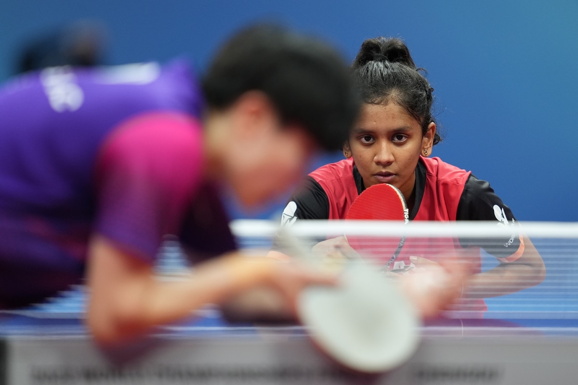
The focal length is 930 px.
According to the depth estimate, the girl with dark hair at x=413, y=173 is 1.95 m from the camera.
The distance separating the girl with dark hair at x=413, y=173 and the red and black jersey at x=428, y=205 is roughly 0.08 m.
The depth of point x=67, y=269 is 1.27 m.
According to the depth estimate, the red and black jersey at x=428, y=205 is 1.95 m from the camera.
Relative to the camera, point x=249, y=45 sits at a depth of 1.22 m.
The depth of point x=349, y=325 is 1.24 m.
